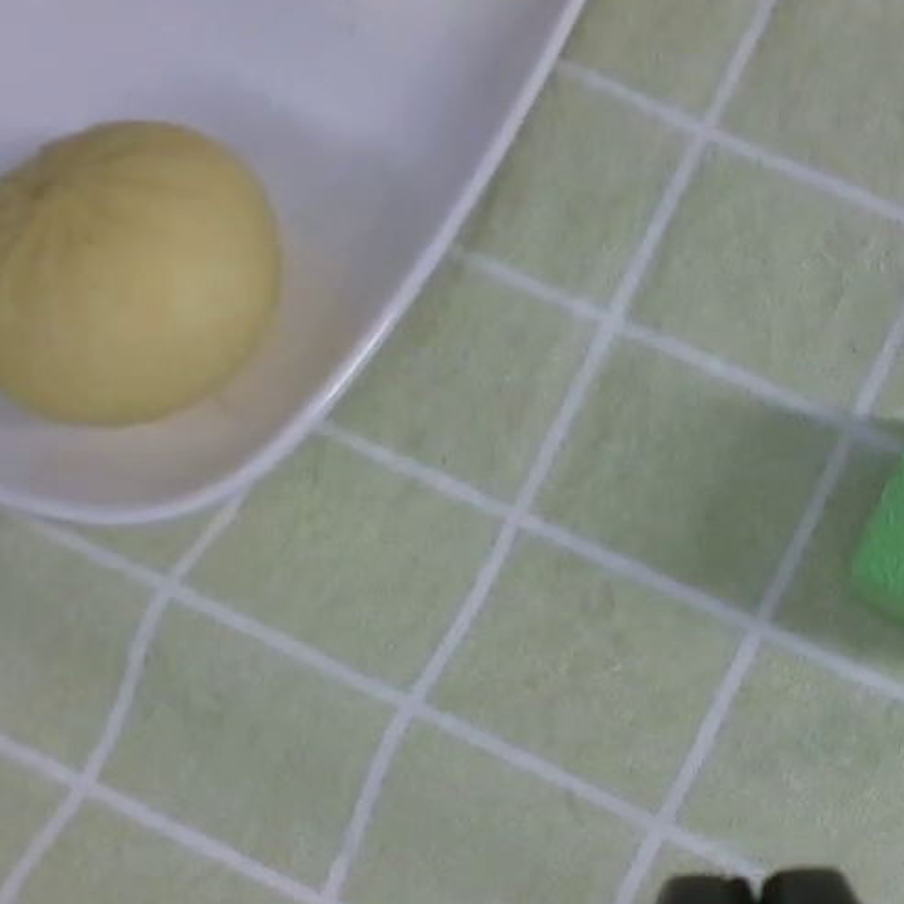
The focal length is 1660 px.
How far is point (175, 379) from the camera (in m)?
0.282
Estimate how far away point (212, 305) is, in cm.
27.8
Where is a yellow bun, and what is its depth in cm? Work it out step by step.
Pixel: (116, 271)
Edges: (72, 135), (160, 419)
Apparent span = √((160 - 72)² + (419 - 135)²) = 297 px
Real span ≈ 5.0 cm
Depth = focal length × real span / apparent span = 1660 × 5.0 / 297 = 27.9 cm
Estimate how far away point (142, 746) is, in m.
0.303
